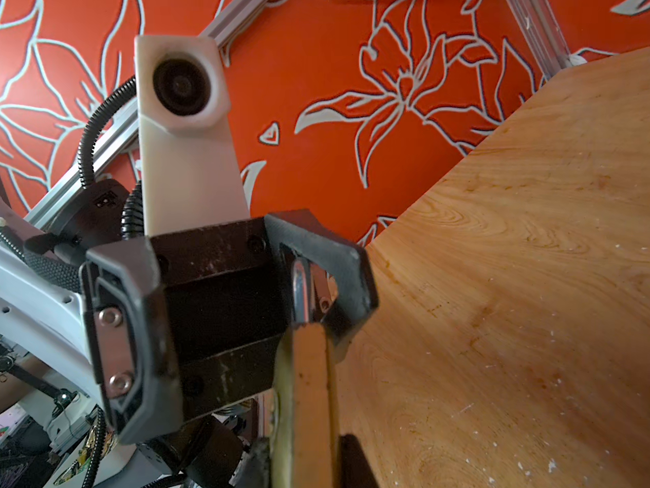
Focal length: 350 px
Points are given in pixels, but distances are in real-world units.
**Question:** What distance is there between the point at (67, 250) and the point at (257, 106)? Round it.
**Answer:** About 48 centimetres

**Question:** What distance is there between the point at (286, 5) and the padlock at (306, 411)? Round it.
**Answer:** About 66 centimetres

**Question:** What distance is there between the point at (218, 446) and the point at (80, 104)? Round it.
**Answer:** About 56 centimetres

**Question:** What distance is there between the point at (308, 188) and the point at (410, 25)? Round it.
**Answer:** About 32 centimetres

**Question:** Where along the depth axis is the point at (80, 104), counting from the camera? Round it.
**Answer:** About 57 centimetres

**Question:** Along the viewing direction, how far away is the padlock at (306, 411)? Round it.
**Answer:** About 7 centimetres

